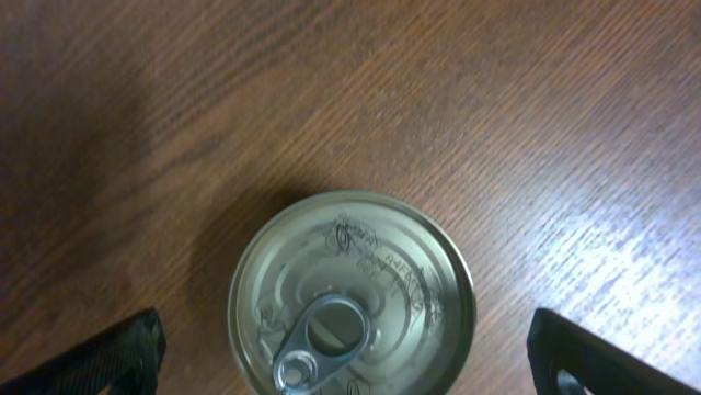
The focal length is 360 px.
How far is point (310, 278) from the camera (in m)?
0.111
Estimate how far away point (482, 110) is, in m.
0.143
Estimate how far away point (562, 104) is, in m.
0.143
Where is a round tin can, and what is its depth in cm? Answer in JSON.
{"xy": [352, 246], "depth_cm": 11.0}
